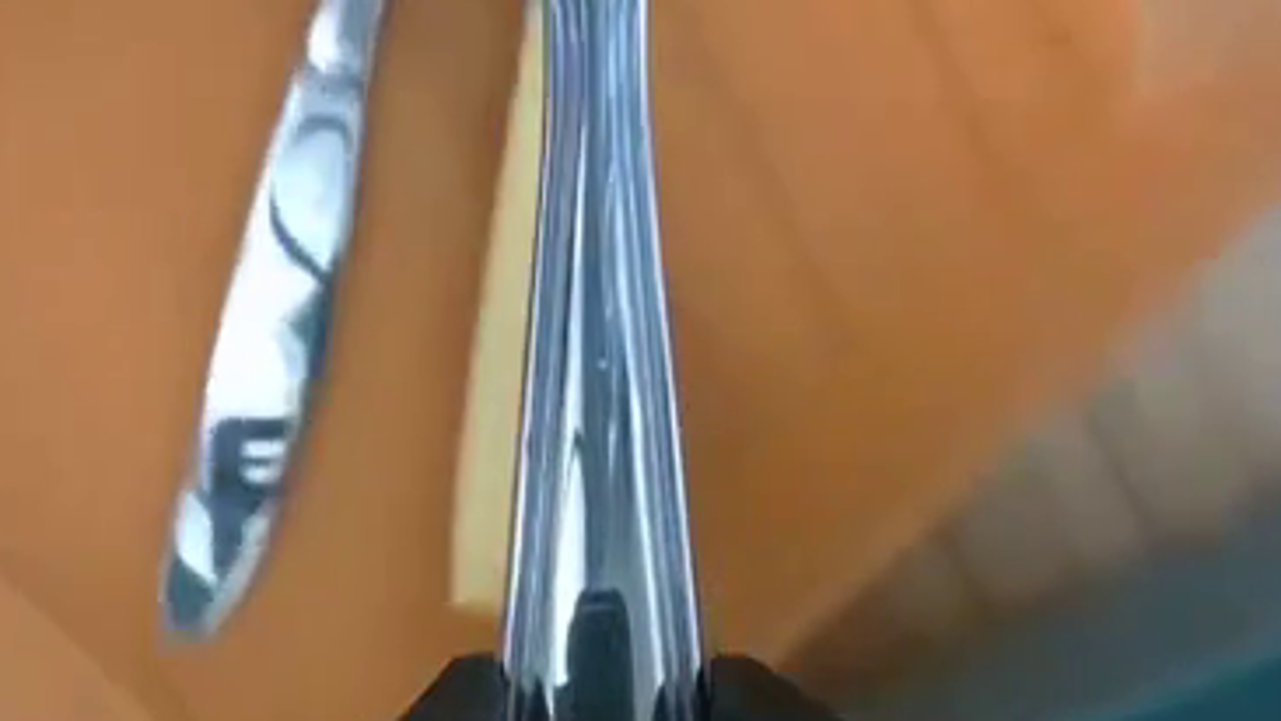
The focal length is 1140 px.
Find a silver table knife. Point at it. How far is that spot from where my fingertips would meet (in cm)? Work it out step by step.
Where the fingertips would meet: at (620, 702), depth ≈ 10.9 cm
Silver table knife: at (267, 351), depth ≈ 21.6 cm
Ahead = object depth - fingertip depth = 21.6 - 10.9 = 10.7 cm
Right of the fingertips ≈ -5.7 cm
Down from the fingertips ≈ -4.9 cm
Straight-line distance = √(ahead² + right² + down²) = √(10.7² + (-5.7)² + (-4.9)²) = 13.1 cm
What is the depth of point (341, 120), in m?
0.212
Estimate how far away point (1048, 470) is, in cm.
23.4
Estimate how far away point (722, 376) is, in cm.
22.3
